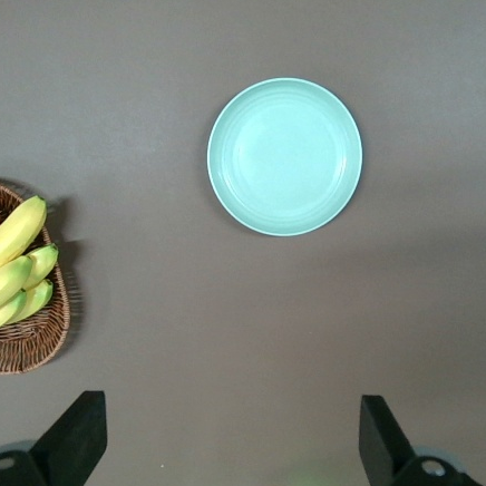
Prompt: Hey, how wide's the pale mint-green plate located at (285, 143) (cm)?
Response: About 19.8 cm

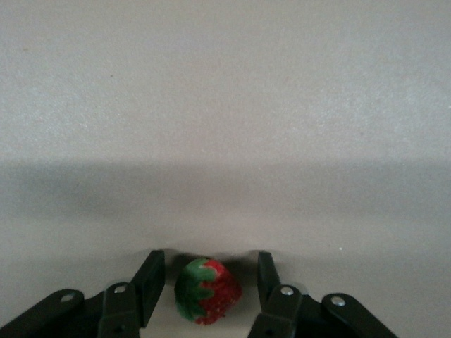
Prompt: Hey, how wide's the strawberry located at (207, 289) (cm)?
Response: About 2.8 cm

